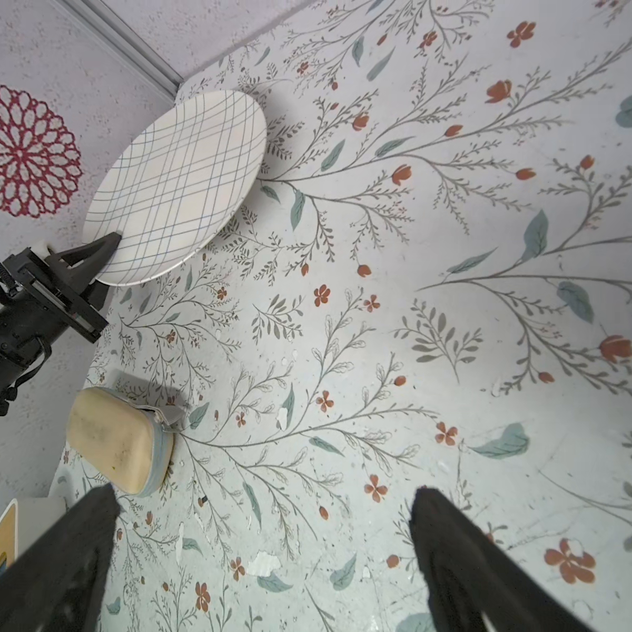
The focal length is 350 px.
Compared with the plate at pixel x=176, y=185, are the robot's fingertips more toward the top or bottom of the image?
bottom
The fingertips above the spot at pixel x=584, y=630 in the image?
yes
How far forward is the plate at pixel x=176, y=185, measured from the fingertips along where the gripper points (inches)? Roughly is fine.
14in
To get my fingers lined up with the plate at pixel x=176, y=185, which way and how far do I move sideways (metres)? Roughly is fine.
left by 0.10m
